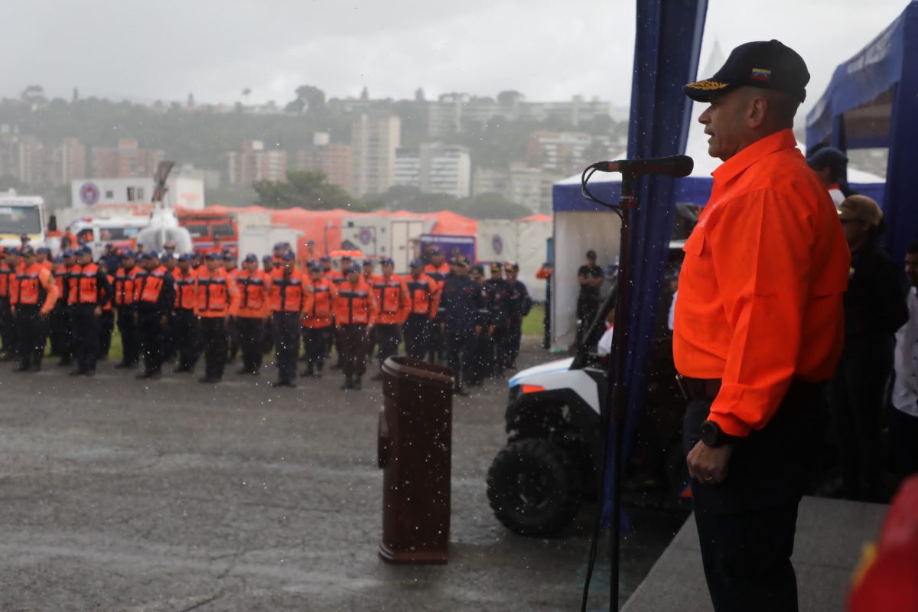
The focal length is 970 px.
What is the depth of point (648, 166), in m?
3.135
